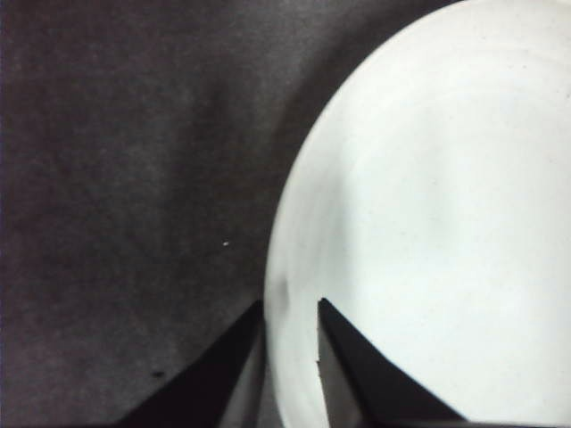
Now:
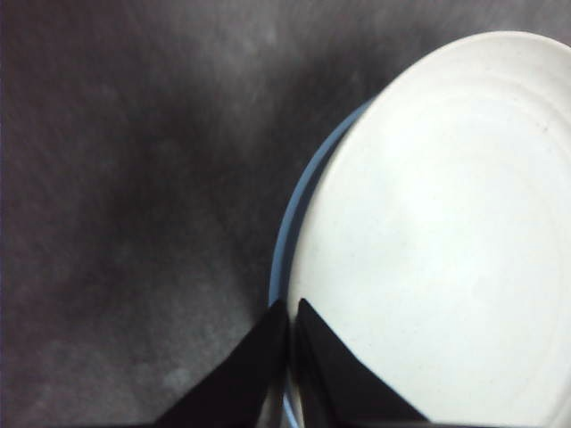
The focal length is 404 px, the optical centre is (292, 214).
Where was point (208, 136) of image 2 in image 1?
out of view
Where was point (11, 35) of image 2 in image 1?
out of view
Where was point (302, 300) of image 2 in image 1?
on the gripper
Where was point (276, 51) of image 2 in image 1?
out of view
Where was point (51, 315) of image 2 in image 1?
out of view
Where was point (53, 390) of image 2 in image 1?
out of view
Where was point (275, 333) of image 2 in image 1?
on the gripper
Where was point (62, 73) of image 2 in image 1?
out of view
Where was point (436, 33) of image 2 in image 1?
out of view
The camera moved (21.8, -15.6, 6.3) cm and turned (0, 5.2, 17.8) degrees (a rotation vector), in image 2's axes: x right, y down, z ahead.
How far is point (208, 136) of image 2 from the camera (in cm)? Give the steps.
In image 1: out of view, so can't triangulate
Depth by eye ≈ 16.7 cm
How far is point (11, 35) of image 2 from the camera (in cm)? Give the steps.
In image 1: out of view, so can't triangulate
Depth by eye ≈ 14.7 cm
